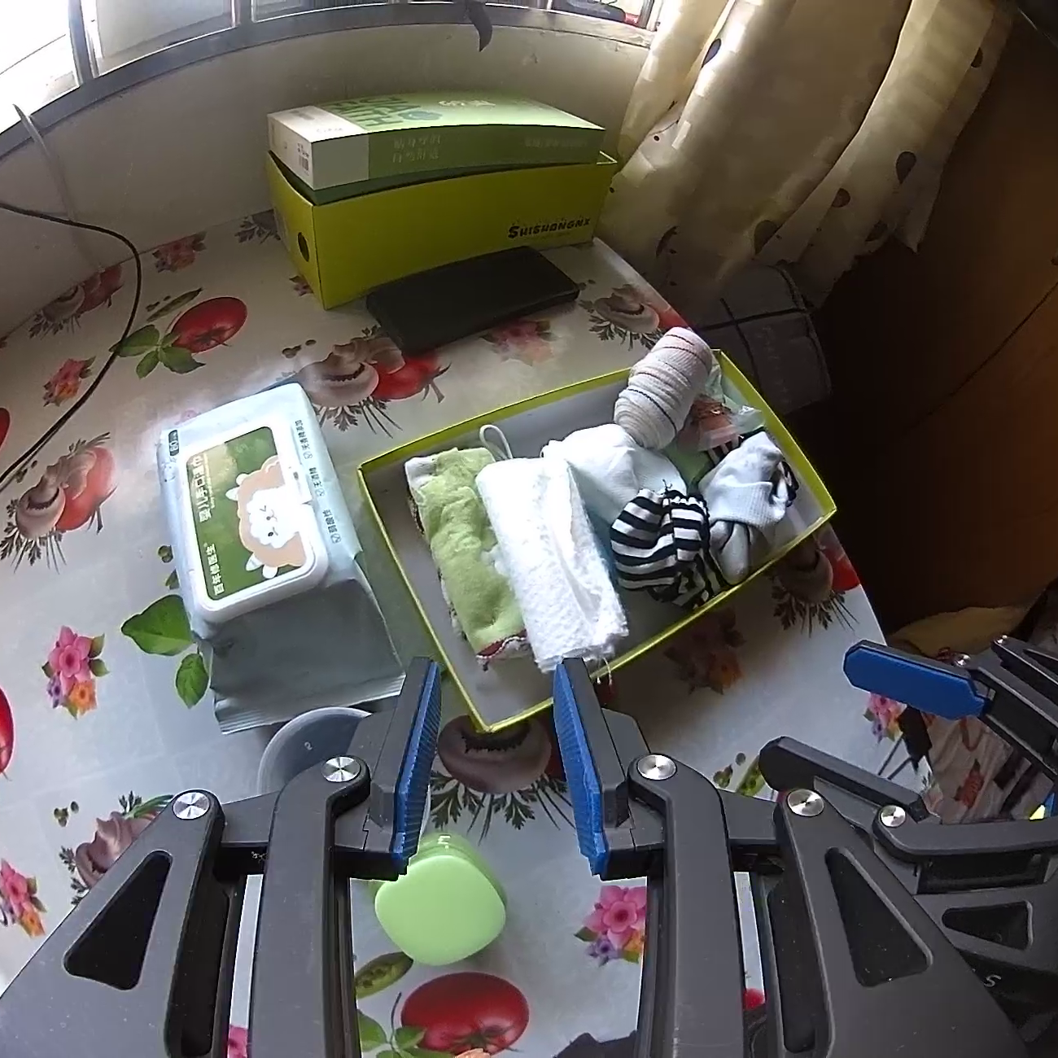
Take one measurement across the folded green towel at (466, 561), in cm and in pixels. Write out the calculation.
Real span: about 10.3 cm
Edge pixels: (447, 450), (482, 652)
Span in pixels = sqrt((482 - 447)^2 + (652 - 450)^2) = 205 px
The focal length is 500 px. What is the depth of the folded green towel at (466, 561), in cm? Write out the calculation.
Depth = focal length * real span / span in pixels = 500 * 10.3 / 205 = 25.1 cm
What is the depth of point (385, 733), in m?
0.093
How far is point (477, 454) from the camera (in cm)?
26.5
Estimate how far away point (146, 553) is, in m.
0.253
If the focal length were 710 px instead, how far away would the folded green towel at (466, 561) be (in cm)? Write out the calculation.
Depth = focal length * real span / span in pixels = 710 * 10.3 / 205 = 35.7 cm
